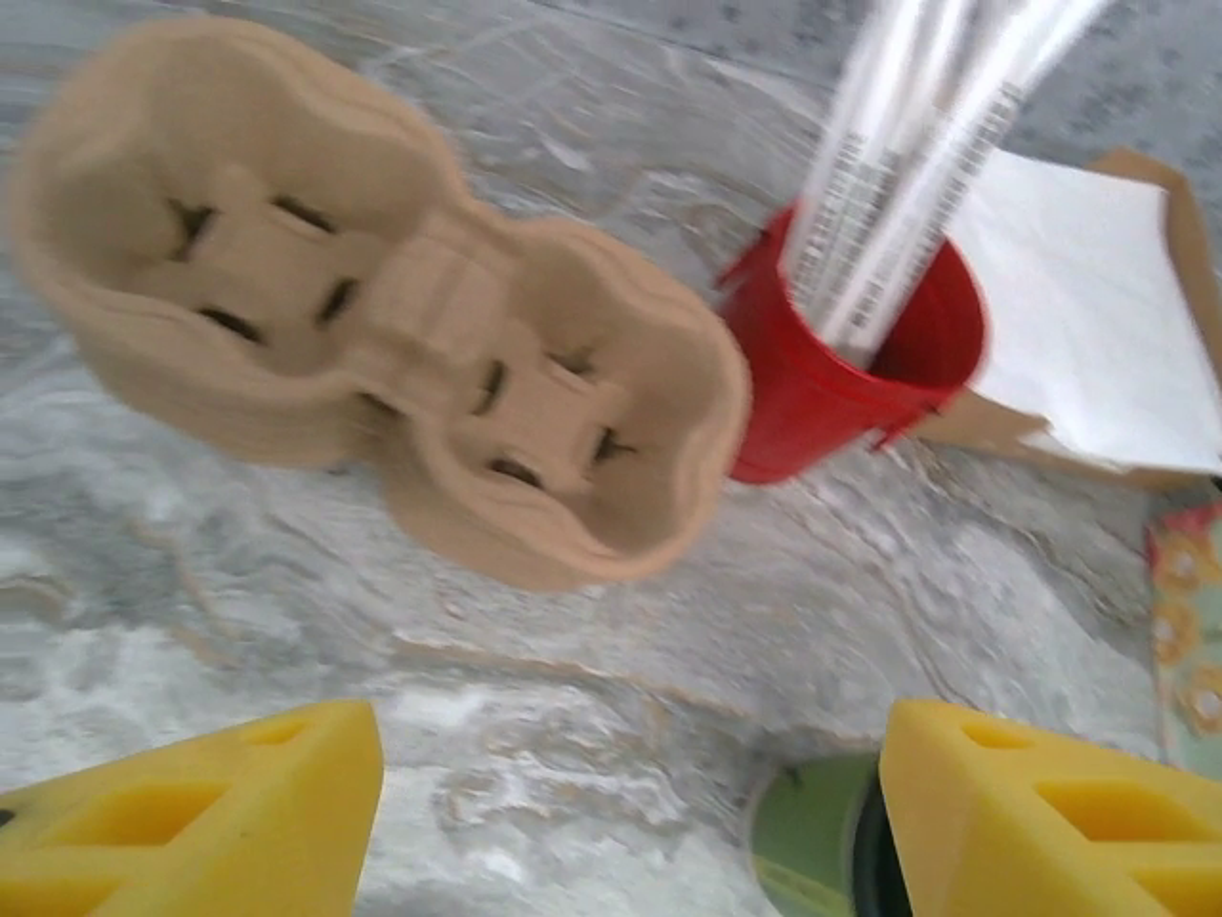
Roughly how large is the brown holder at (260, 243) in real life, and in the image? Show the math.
Real size ~ 21.3 cm
Opposite edges: (37, 124), (714, 503)
Apparent size = sqrt((714 - 37)**2 + (503 - 124)**2) = 776 px
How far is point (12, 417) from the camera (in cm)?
28.6
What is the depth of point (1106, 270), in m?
0.461
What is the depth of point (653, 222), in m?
0.414
